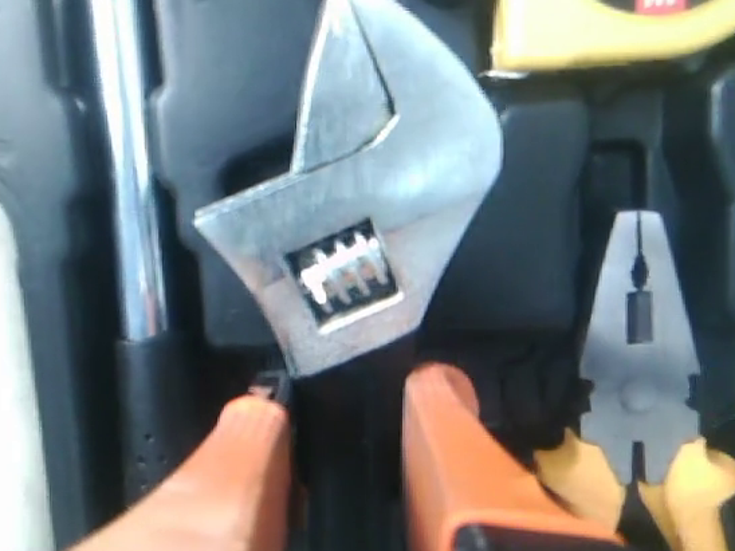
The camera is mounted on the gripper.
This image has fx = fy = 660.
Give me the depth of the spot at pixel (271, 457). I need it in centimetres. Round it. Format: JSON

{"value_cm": 9}

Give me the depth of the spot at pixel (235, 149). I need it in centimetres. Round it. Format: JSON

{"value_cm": 11}

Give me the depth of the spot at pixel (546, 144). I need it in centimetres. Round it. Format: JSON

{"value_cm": 11}

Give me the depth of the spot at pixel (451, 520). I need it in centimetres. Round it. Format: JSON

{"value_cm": 8}

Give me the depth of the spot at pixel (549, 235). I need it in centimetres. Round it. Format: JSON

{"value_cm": 11}

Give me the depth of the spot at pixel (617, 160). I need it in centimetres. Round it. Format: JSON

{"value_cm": 12}

